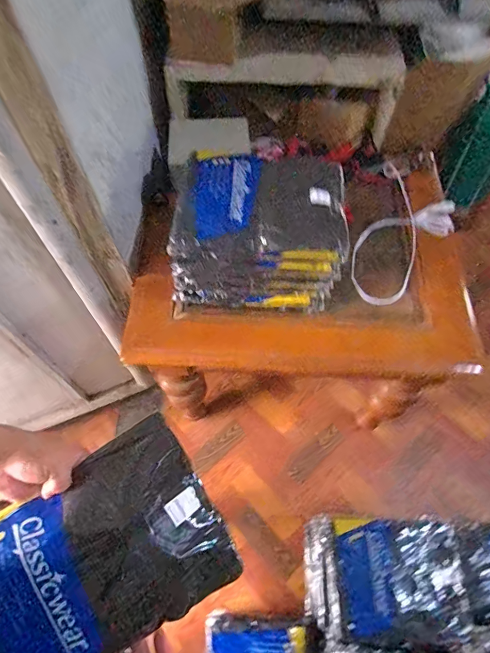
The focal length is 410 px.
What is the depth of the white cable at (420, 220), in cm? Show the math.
Endpoints: (443, 199), (372, 305)
Real size ≈ 27.3 cm
Apparent size = √((443 - 372)² + (305 - 199)²) = 128 px
Depth = focal length · real size / apparent size = 410 · 27.3 / 128 = 87.4 cm
